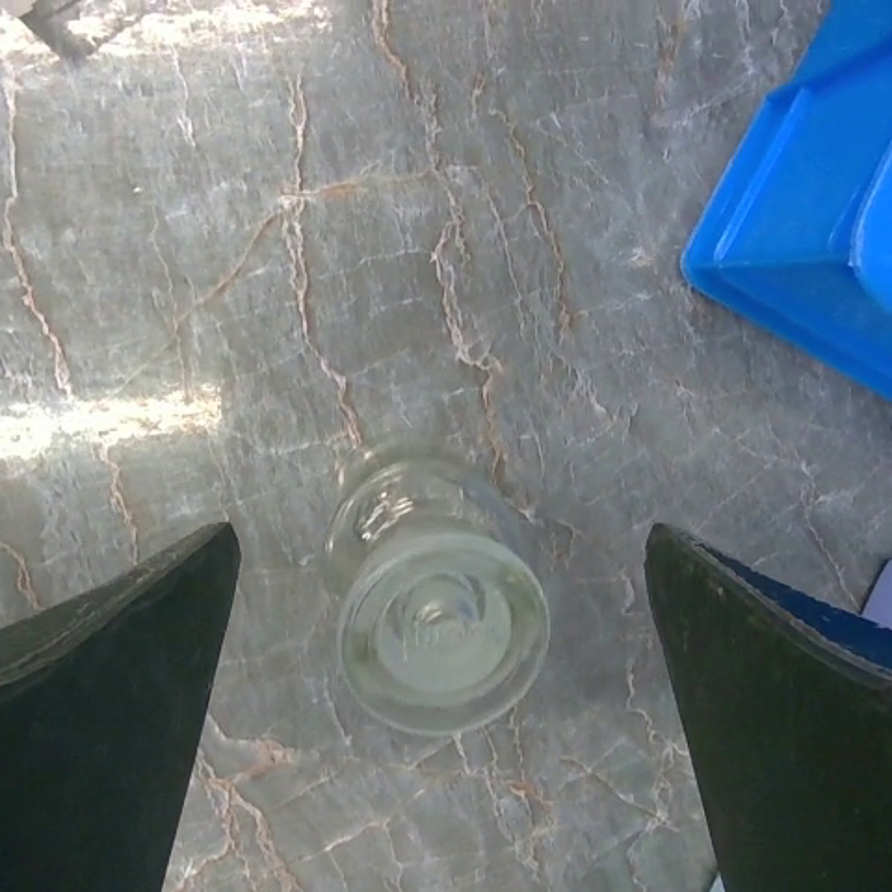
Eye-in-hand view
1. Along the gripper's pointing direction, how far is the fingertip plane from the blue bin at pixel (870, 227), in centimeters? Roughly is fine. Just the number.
3
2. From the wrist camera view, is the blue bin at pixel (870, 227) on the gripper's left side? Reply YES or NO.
NO.
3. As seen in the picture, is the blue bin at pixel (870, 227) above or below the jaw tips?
Above.
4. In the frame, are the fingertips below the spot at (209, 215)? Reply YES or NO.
YES.
